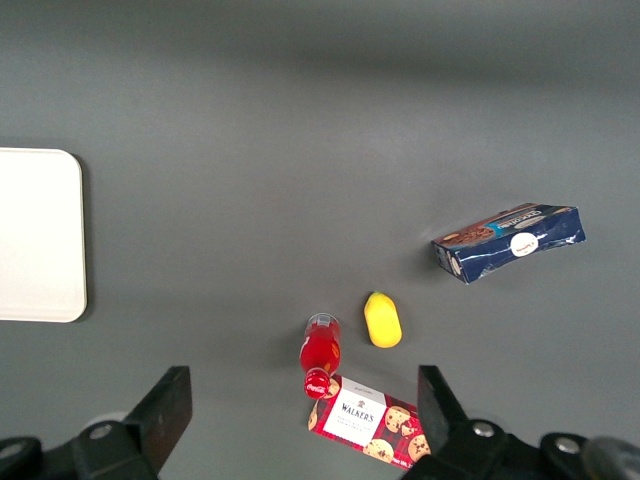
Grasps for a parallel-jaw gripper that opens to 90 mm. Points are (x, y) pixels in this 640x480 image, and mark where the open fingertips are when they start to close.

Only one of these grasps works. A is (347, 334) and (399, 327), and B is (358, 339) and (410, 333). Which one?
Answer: B

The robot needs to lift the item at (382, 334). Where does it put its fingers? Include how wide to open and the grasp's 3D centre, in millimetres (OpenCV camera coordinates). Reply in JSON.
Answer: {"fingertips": [[359, 323], [402, 312]], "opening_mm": 66, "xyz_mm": [84, 116, 581]}

